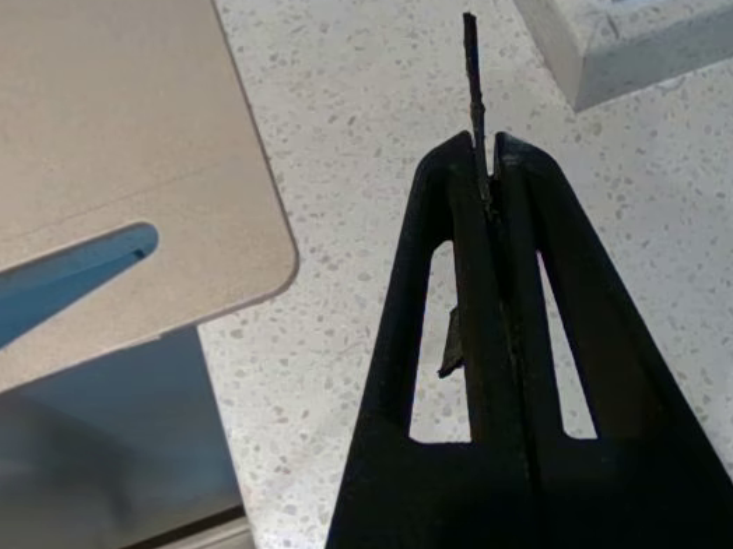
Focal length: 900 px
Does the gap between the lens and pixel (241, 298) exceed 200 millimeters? Yes.
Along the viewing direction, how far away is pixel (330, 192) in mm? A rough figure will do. 368 millimeters.
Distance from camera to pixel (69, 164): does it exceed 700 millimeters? No.
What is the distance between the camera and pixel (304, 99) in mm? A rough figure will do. 386 millimeters.
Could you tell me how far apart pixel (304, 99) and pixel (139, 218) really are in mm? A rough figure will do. 85 millimeters.
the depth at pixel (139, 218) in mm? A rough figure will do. 369 millimeters.
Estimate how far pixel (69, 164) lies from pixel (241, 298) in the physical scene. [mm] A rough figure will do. 98 millimeters.
